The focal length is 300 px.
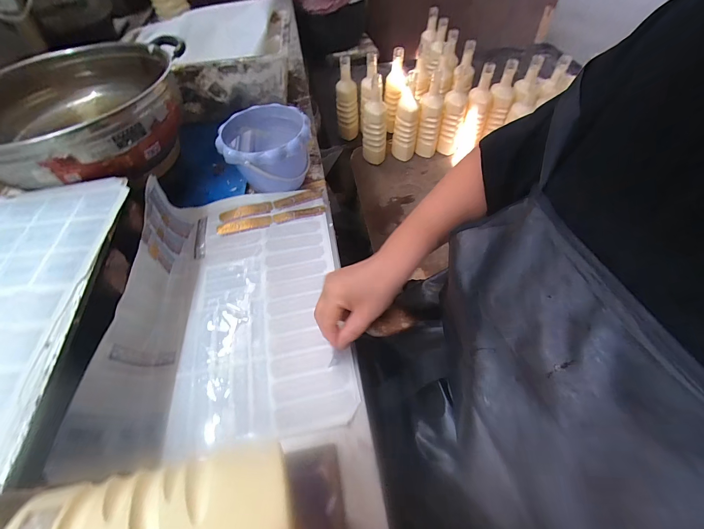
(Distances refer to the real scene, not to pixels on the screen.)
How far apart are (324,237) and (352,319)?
0.20 meters

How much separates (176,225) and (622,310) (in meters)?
0.57

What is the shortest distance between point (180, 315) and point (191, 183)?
0.902ft

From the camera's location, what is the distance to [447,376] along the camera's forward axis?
28.8cm

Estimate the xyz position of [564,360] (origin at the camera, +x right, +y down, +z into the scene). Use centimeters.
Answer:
(13.1, 5.9, 18.7)

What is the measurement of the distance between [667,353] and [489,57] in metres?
2.18

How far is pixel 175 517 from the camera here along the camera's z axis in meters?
0.20

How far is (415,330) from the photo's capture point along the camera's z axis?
1.217 feet

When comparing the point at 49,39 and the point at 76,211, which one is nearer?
the point at 76,211

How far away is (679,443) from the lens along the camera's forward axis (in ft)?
0.48

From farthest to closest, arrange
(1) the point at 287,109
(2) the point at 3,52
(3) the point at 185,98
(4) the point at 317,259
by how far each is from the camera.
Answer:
(2) the point at 3,52
(3) the point at 185,98
(1) the point at 287,109
(4) the point at 317,259

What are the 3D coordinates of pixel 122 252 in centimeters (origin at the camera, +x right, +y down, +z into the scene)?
(-29.1, -1.6, 38.7)

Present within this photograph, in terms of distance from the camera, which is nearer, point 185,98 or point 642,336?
point 642,336

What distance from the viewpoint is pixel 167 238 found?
19.33 inches

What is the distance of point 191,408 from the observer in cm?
36.8

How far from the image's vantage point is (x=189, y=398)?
375mm

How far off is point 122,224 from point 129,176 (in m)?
0.11

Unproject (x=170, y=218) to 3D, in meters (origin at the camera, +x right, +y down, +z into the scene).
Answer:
(-0.305, -0.077, 0.512)

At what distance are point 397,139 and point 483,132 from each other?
0.950 ft

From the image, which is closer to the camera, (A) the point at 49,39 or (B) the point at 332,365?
(B) the point at 332,365

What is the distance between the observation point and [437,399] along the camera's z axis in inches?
12.07

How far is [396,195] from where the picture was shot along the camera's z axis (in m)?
0.95

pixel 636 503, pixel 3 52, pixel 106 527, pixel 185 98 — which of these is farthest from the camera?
pixel 3 52
